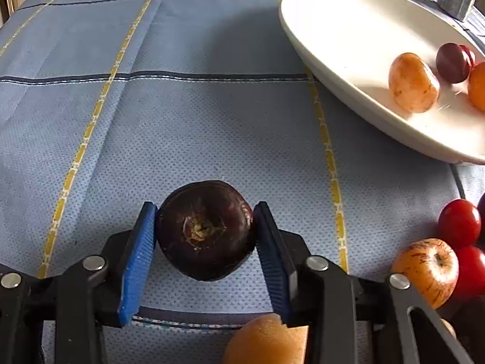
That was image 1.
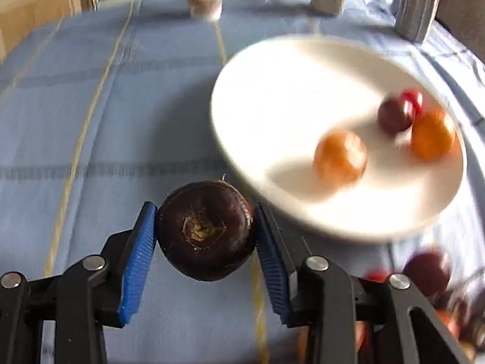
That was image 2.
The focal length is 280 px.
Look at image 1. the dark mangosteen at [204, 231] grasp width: 41 millimetres.
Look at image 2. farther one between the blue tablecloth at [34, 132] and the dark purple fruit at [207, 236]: The blue tablecloth.
